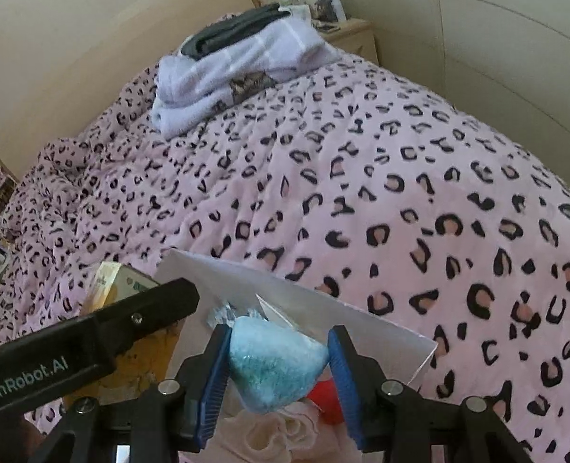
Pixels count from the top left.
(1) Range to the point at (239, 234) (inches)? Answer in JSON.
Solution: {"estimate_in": 16.8}
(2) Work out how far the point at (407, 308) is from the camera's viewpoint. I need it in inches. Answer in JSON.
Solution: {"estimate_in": 11.1}
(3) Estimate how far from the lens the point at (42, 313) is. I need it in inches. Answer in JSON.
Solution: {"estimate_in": 20.3}
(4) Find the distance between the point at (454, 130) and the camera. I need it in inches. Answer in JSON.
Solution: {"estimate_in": 16.2}
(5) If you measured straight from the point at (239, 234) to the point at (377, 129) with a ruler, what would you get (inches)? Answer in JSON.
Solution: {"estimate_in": 11.6}
